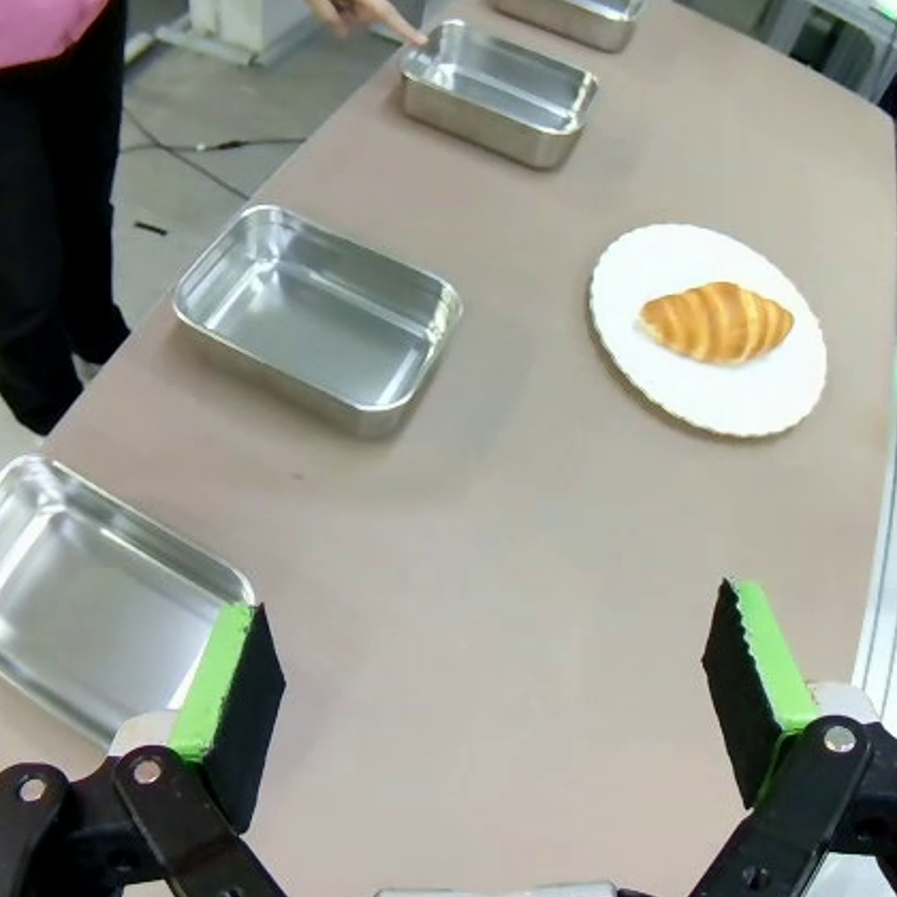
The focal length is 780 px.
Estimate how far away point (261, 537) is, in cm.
49.4
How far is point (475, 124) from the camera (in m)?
0.697
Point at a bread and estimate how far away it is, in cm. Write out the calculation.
Pixel: (716, 323)
Edge pixels: (717, 282), (717, 364)
Apparent span = 364 - 282 = 82 px
Real span ≈ 6.8 cm
Depth = focal length * real span / apparent span = 780 * 6.8 / 82 = 64.7 cm
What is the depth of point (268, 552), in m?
0.489
